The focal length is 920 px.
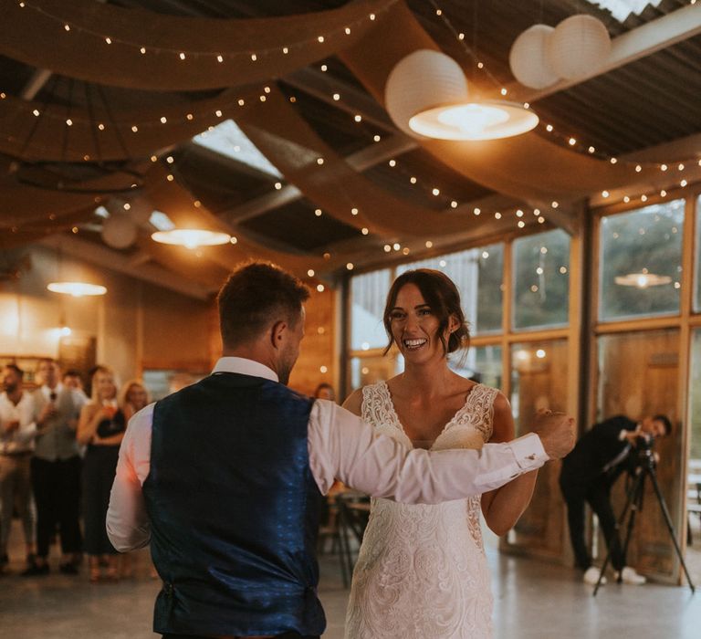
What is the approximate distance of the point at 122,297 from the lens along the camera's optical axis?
52.6 feet

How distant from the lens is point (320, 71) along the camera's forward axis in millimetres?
7727

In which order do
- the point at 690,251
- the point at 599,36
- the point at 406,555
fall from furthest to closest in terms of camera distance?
the point at 690,251 > the point at 599,36 > the point at 406,555

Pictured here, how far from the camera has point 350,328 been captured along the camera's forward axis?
12.8m

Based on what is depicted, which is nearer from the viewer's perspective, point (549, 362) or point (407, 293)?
point (407, 293)

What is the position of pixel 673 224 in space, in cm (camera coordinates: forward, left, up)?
(755, -266, 79)

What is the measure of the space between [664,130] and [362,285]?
19.4 feet

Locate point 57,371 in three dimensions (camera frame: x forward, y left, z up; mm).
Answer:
(8031, 2567, -453)

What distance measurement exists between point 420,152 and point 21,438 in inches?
177

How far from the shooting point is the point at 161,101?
9.64 metres

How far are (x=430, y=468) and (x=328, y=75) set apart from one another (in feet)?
21.3

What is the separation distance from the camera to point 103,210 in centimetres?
1330

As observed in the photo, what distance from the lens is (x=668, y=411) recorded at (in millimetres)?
7543

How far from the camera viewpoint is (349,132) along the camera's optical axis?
29.7 ft

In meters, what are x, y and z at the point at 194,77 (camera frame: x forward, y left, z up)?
(4.56, 0.78, 1.21)

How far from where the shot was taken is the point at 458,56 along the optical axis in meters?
6.69

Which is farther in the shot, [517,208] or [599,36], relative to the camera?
[517,208]

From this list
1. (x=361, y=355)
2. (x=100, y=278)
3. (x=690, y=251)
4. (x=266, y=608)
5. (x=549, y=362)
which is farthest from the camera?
(x=100, y=278)

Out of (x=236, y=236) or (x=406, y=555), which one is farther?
(x=236, y=236)

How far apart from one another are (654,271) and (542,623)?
3.29 meters

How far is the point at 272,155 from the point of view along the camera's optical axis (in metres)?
7.13

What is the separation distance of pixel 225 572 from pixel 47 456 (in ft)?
21.0

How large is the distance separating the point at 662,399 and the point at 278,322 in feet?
21.3
